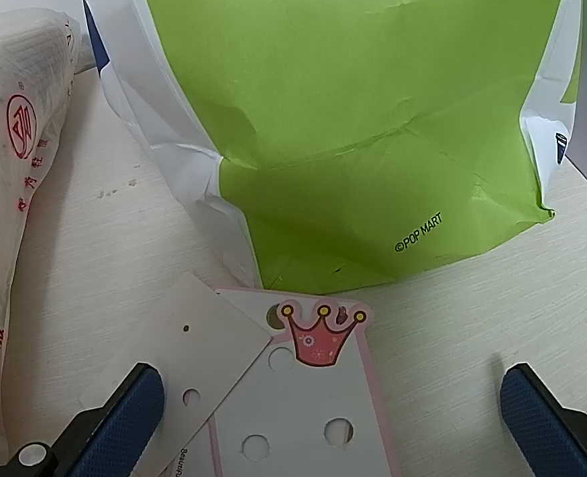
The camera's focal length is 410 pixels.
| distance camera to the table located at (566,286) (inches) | 9 |
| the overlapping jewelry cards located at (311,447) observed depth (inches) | 8 |
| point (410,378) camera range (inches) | 9 |
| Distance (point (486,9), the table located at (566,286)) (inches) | 7 |
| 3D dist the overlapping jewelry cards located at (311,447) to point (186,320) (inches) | 4 |
